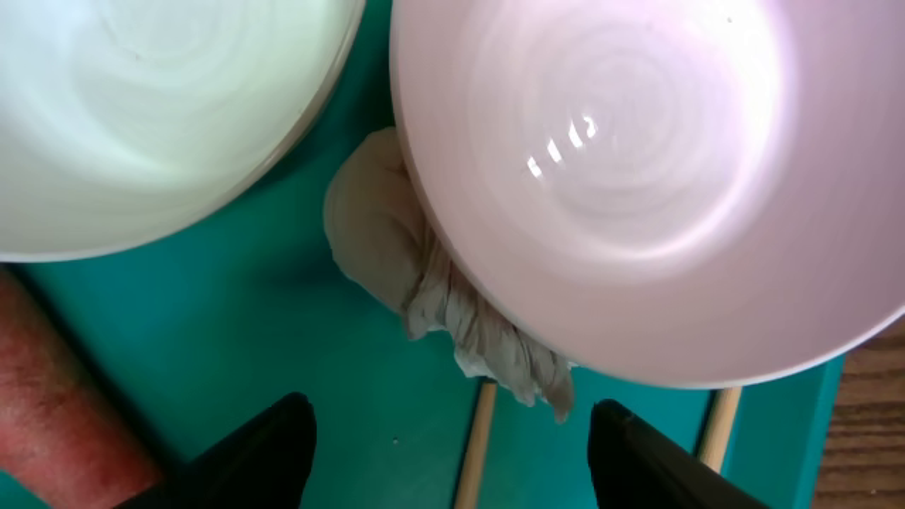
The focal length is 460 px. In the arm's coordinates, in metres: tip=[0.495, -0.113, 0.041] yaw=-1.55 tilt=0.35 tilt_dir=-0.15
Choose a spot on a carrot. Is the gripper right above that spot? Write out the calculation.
Carrot: pixel (74, 454)
Spot straight below the gripper: (442, 357)
Offset right in the picture ≈ -0.091 m
Offset up in the picture ≈ -0.019 m
Picture right, in the arm's axes = (cos(yaw), sin(yaw)) = (cos(-1.55), sin(-1.55)) = (0.021, -1.000)
Picture up, in the arm's axes = (-sin(yaw), cos(yaw)) = (1.000, 0.021)
Move = offset right × picture right + offset up × picture up = -0.091 × (0.021, -1.000) + (-0.019) × (1.000, 0.021) = (-0.021, 0.091) m
Goal = tip + move = (0.495, -0.113) + (-0.021, 0.091) = (0.474, -0.022) m
Length of the move = √((-0.021)² + 0.091²) = 0.093 m
Lined up (within 0.02 m)? 0.093 ≥ 0.02, so no
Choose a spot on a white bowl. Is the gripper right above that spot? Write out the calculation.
White bowl: pixel (164, 92)
Spot straight below the gripper: (442, 357)
Offset right in the picture ≈ -0.073 m
Offset up in the picture ≈ 0.072 m
Picture right, in the arm's axes = (cos(yaw), sin(yaw)) = (cos(-1.55), sin(-1.55)) = (0.021, -1.000)
Picture up, in the arm's axes = (-sin(yaw), cos(yaw)) = (1.000, 0.021)
Move = offset right × picture right + offset up × picture up = -0.073 × (0.021, -1.000) + 0.072 × (1.000, 0.021) = (0.070, 0.075) m
Goal = tip + move = (0.495, -0.113) + (0.070, 0.075) = (0.565, -0.038) m
Length of the move = √(0.070² + 0.075²) = 0.103 m
Lined up (within 0.02 m)? 0.103 ≥ 0.02, so no
